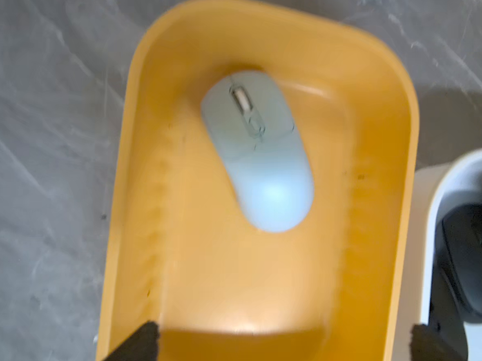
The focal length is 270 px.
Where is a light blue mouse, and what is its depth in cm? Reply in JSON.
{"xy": [246, 114], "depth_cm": 17.9}
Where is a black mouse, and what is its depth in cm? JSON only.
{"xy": [469, 247], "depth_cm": 22.3}
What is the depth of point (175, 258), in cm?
20.3
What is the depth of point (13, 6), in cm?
17.9
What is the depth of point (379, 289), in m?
0.18
